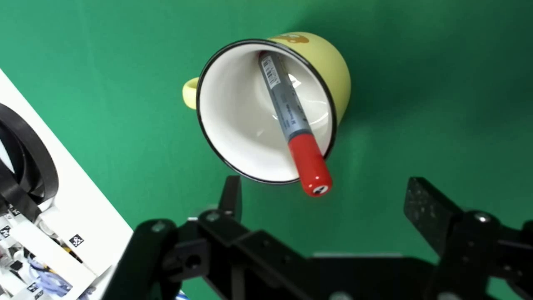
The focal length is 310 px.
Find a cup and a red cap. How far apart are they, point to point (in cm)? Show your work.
Cup: at (226, 95), depth ≈ 22.0 cm
Red cap: at (315, 178), depth ≈ 17.2 cm
Offset across the image ≈ 7.9 cm
Depth offset = 22.0 - 17.2 = 4.8 cm
Distance = sqrt(offset across the image^2 + depth offset^2) = sqrt(7.9^2 + 4.8^2) = 9.2 cm
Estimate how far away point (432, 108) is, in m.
0.233
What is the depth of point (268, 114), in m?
0.255
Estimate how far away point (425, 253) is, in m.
0.295
